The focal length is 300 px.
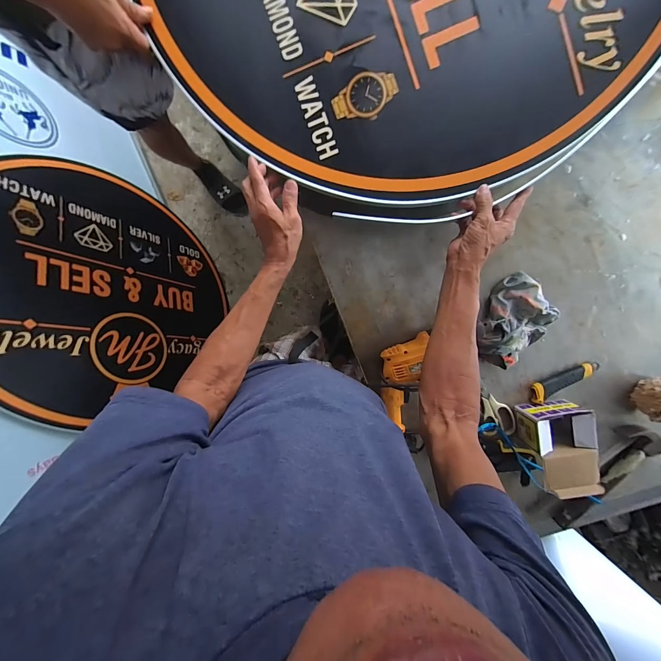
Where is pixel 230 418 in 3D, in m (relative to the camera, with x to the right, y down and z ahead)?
(-0.129, 0.114, 0.381)

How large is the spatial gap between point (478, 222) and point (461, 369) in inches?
8.67

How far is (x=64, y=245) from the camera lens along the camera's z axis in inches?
34.66

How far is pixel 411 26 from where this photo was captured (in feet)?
1.446

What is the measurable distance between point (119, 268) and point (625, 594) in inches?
72.24

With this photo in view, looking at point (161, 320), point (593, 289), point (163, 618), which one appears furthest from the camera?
point (161, 320)

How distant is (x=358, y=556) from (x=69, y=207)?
1.219 meters

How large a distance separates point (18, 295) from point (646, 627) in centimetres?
193.9

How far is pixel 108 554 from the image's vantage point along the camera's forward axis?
155 millimetres

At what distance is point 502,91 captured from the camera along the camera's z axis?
0.446m

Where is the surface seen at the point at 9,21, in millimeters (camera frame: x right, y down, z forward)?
(-544, -522, 500)

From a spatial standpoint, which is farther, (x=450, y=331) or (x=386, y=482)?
(x=450, y=331)

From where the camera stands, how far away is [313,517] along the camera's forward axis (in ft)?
0.678

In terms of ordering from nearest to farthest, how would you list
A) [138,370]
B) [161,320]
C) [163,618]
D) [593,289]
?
1. [163,618]
2. [593,289]
3. [138,370]
4. [161,320]

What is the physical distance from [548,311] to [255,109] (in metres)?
0.651

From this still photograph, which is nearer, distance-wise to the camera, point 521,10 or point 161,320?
point 521,10

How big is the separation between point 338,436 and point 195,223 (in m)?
1.376

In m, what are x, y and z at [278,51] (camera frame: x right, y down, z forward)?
(-0.081, -0.429, 0.455)

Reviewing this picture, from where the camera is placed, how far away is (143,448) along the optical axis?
231 millimetres

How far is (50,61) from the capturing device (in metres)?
0.566

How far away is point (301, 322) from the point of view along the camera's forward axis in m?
1.406

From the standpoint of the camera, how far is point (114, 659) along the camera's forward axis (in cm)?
13.1

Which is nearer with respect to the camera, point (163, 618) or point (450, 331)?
point (163, 618)
